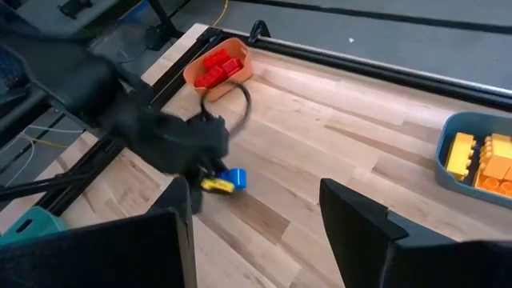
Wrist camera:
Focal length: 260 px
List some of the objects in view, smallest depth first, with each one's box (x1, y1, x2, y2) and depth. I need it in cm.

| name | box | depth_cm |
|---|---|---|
| yellow toy block | [479, 134, 512, 180] | 31.3 |
| orange toy block | [480, 177, 500, 192] | 33.1 |
| yellow toy block | [445, 133, 476, 181] | 34.4 |
| blue plastic bin | [435, 112, 512, 209] | 35.4 |
| red toy block | [195, 66, 228, 89] | 58.9 |
| red toy block | [222, 58, 242, 75] | 59.1 |
| red toy block | [194, 76, 206, 87] | 60.0 |
| red toy block | [203, 49, 231, 71] | 61.4 |
| orange plastic bin | [183, 38, 254, 101] | 63.6 |

